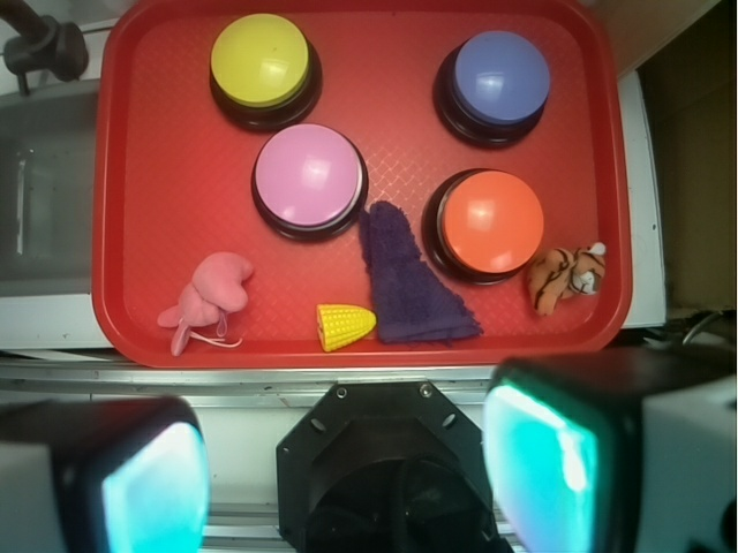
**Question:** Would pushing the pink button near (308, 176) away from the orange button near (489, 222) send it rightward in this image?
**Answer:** no

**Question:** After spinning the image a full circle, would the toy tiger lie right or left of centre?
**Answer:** right

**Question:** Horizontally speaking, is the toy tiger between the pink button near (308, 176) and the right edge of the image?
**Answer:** yes

